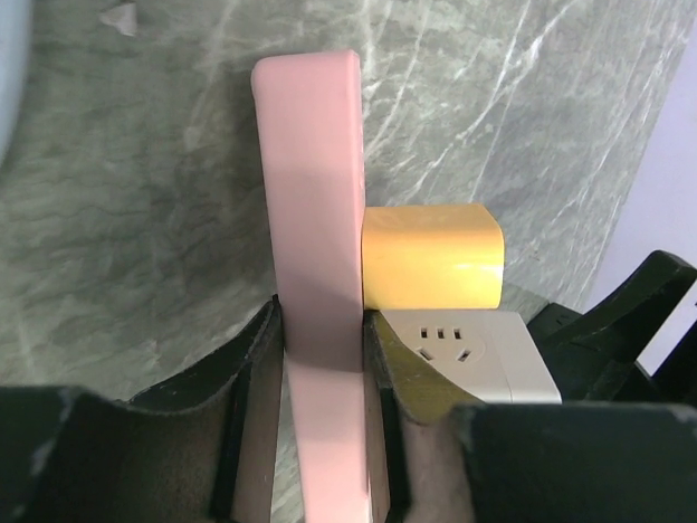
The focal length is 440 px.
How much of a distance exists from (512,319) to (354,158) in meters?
0.10

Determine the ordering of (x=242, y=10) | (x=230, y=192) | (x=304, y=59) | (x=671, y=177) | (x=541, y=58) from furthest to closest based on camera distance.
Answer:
1. (x=671, y=177)
2. (x=541, y=58)
3. (x=230, y=192)
4. (x=242, y=10)
5. (x=304, y=59)

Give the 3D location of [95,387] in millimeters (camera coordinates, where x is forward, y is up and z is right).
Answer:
(143, -42, -84)

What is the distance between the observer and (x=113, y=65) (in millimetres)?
113

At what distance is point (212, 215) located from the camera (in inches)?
5.91

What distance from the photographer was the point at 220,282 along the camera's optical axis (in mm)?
163

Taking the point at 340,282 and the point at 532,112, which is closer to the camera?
the point at 340,282

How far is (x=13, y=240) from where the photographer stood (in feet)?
0.37

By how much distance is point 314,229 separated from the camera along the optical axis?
0.13 m

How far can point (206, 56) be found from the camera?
12.9 centimetres

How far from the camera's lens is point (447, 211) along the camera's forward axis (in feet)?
0.47

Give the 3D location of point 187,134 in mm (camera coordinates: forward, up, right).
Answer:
(133, 39, -50)

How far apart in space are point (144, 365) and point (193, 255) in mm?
43

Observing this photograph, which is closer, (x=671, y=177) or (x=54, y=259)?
(x=54, y=259)

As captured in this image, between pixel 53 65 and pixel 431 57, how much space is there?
15.1cm

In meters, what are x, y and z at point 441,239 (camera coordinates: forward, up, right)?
(0.129, 0.006, 0.027)

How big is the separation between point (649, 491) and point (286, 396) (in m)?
0.20

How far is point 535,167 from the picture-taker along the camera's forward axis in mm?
323

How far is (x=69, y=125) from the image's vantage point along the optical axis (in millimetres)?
111

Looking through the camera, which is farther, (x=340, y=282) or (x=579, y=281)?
(x=579, y=281)

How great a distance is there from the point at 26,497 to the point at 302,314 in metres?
0.11

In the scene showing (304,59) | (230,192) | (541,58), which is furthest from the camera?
(541,58)

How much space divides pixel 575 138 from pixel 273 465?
352 mm
